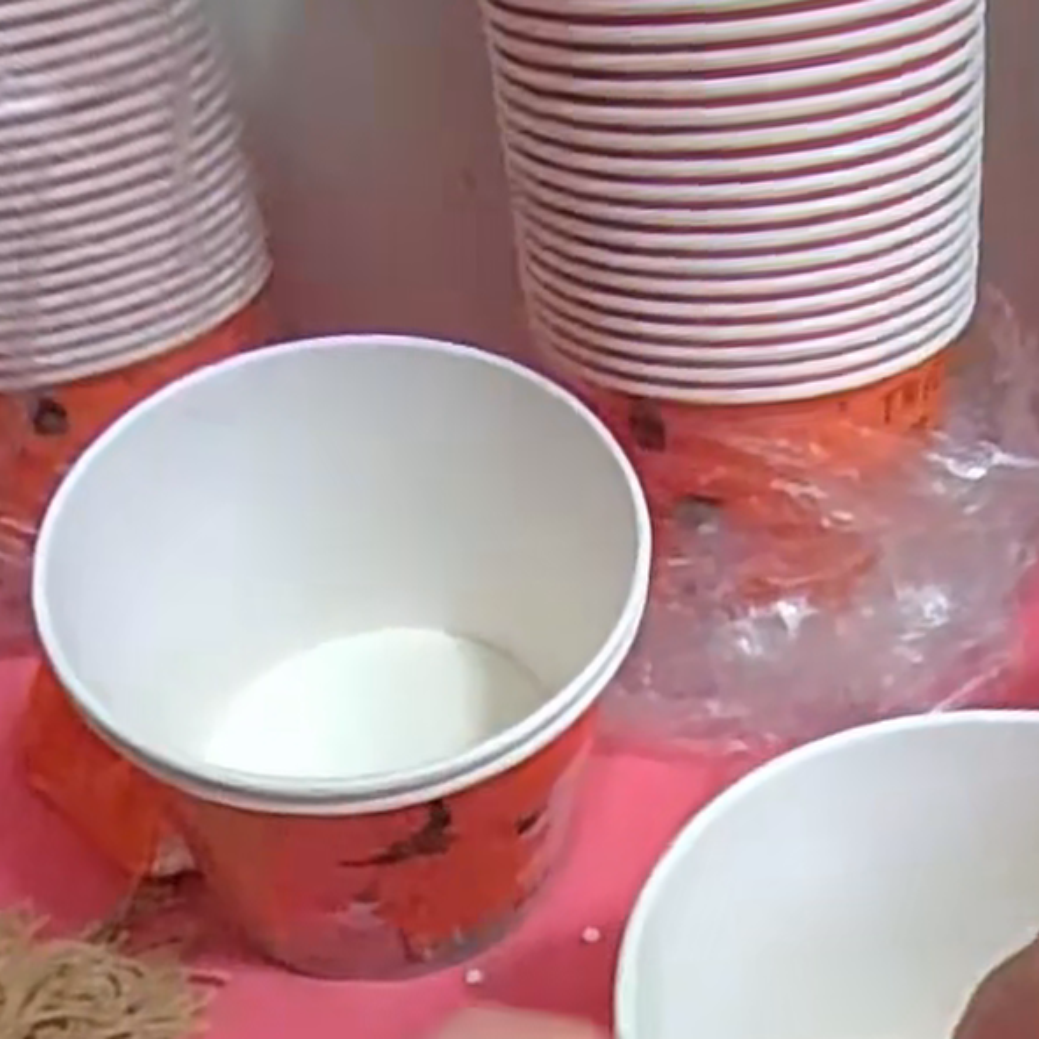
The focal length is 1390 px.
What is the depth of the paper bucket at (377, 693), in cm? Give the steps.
Edges: (349, 333), (349, 977)
Actual size: about 20.4 cm
Apparent size = 977 - 333 = 644 px
Distance from the camera = focal length * actual size / apparent size = 1390 * 20.4 / 644 = 44.0 cm
